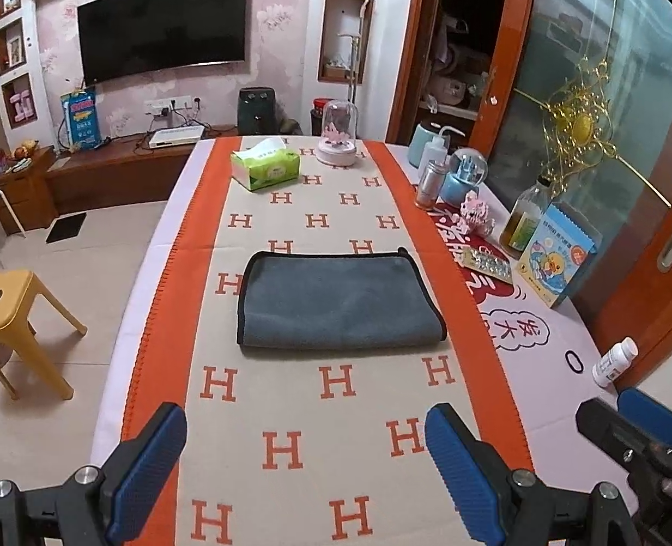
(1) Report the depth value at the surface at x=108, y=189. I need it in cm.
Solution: 177.9 centimeters
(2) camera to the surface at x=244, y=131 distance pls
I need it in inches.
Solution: 73.8 inches
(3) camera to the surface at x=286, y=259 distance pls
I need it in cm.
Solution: 55.1 centimeters
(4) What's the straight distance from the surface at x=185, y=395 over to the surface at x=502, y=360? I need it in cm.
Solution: 46.9 centimeters
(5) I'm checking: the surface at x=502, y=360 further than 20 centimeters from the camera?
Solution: yes
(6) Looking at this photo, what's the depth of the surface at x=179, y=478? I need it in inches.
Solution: 11.2 inches
